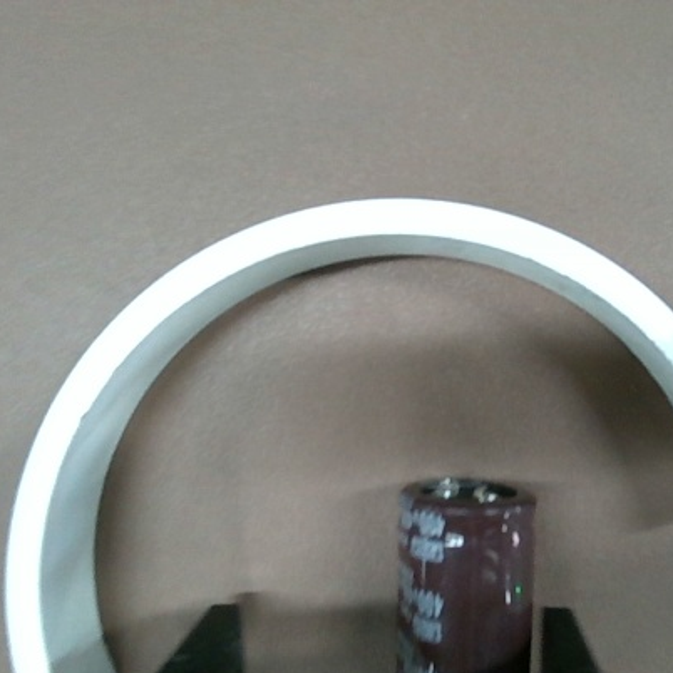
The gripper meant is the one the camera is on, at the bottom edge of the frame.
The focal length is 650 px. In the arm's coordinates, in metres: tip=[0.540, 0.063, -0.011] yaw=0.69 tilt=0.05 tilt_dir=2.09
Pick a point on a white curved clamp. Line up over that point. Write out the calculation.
White curved clamp: at (390, 236)
Going straight down, the gripper lands at: (389, 654)
Gap right in the picture ≈ 0.004 m
Gap up in the picture ≈ 0.097 m
Picture right, in the arm's axes = (cos(yaw), sin(yaw)) = (cos(0.69), sin(0.69)) = (0.771, 0.637)
Picture up, in the arm's axes = (-sin(yaw), cos(yaw)) = (-0.637, 0.771)
Move = gap right * picture right + gap up * picture up = 0.004 * (0.771, 0.637) + 0.097 * (-0.637, 0.771) = (-0.059, 0.077) m
New position = tip + move = (0.540, 0.063) + (-0.059, 0.077) = (0.481, 0.140) m
Length of the move = sqrt((-0.059)^2 + 0.077^2) = 0.097 m
Lined up before the move (within 0.02 m)? 0.097 >= 0.02, so no
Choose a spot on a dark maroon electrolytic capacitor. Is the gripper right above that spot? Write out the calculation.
Dark maroon electrolytic capacitor: at (464, 630)
Going straight down, the gripper lands at: (389, 654)
Gap right in the picture ≈ 0.017 m
Gap up in the picture ≈ 0.020 m
Picture right, in the arm's axes = (cos(yaw), sin(yaw)) = (cos(0.69), sin(0.69)) = (0.771, 0.637)
Picture up, in the arm's axes = (-sin(yaw), cos(yaw)) = (-0.637, 0.771)
Move = gap right * picture right + gap up * picture up = 0.017 * (0.771, 0.637) + 0.020 * (-0.637, 0.771) = (0.000, 0.026) m
New position = tip + move = (0.540, 0.063) + (0.000, 0.026) = (0.540, 0.089) m
Length of the move = sqrt(0.000^2 + 0.026^2) = 0.026 m
Lined up (within 0.02 m)? 0.026 >= 0.02, so no
